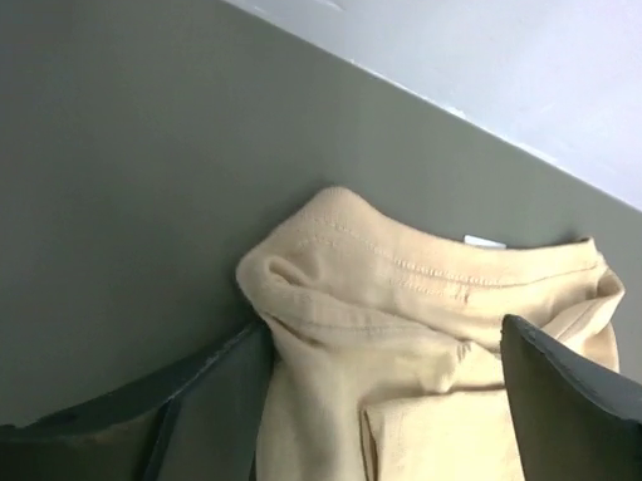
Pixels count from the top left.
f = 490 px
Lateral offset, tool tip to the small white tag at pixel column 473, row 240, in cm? I'd say 3.8 centimeters to the right.
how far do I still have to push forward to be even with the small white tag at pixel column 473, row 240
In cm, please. 6.4 centimeters more.
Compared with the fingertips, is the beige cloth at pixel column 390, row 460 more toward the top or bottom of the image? The beige cloth at pixel column 390, row 460 is closer to the bottom edge than the fingertips.
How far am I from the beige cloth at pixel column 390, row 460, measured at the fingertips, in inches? Approximately 2.0 inches.
